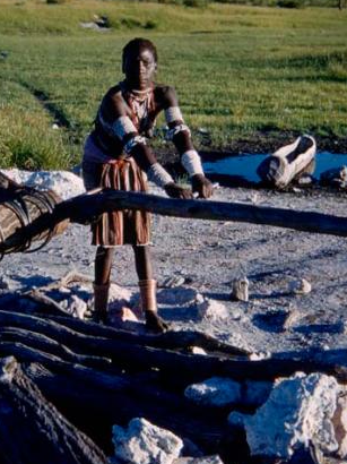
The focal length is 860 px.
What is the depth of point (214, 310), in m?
4.340
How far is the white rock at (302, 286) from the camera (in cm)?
475.8
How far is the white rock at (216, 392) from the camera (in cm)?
310.9
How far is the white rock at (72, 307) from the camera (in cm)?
429.7
